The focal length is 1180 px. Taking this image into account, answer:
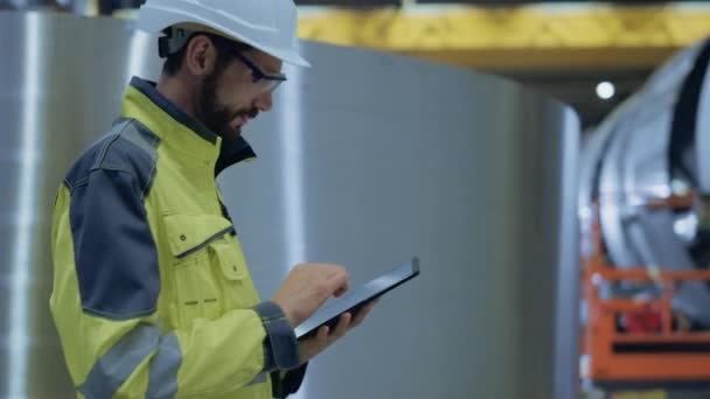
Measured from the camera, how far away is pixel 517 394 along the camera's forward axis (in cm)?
292

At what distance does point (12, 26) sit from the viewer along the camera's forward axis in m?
2.17

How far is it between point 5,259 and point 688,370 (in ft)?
16.5

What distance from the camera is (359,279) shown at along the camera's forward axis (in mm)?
2541

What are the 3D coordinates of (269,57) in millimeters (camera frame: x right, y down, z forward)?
(-99, -163, 1352)

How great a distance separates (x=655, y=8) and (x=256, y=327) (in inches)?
482

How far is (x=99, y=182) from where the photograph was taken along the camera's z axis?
1.22 m

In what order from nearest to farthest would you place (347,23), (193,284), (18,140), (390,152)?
(193,284) < (18,140) < (390,152) < (347,23)

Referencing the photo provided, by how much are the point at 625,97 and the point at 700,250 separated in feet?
30.0

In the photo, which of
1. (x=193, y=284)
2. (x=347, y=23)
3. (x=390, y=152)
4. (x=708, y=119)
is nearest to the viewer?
(x=193, y=284)

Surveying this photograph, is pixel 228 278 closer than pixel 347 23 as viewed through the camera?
Yes

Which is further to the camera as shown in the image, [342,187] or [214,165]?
[342,187]

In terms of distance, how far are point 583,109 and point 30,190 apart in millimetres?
15739

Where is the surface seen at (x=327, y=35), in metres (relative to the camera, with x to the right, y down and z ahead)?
(-0.29, -1.71, 12.27)

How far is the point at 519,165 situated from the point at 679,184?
4.72 meters

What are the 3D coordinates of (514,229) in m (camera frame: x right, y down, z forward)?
(0.39, 0.07, 2.91)

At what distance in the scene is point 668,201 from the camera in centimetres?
742

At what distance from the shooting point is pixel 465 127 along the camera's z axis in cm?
275

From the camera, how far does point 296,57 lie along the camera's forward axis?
1393 mm

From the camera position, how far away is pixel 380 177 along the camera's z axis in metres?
2.58

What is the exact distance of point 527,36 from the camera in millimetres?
12906

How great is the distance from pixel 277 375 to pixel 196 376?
0.37 metres

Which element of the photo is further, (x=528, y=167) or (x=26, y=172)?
(x=528, y=167)
